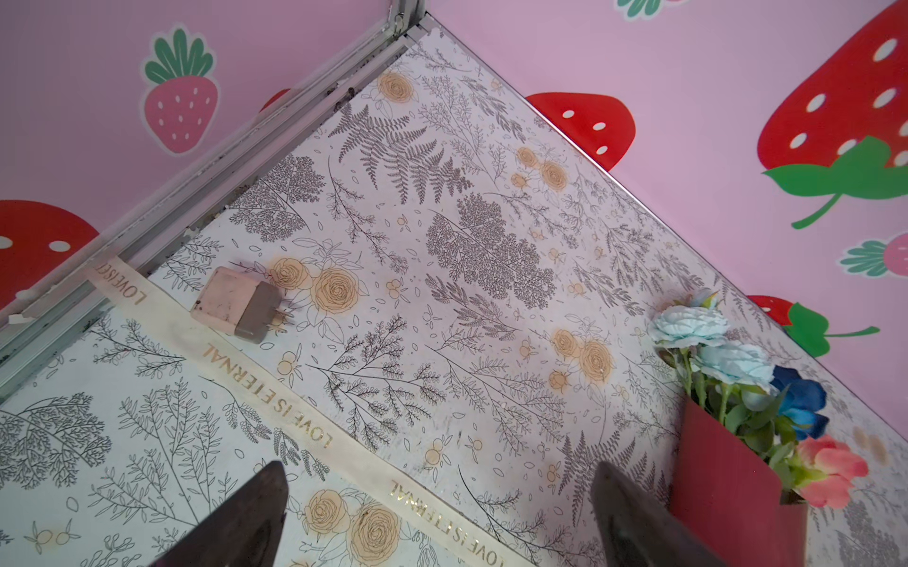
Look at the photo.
Input: In this wrist-cam shot, is the cream lettered ribbon at (134, 294) on the left or the right side of the fingers?
(A) left
(B) right
Output: A
Input: Tell me how far into the scene the cream lettered ribbon at (134, 294) sits, measured from the camera.
(A) 127mm
(B) 434mm
(C) 68mm
(D) 235mm
Output: D
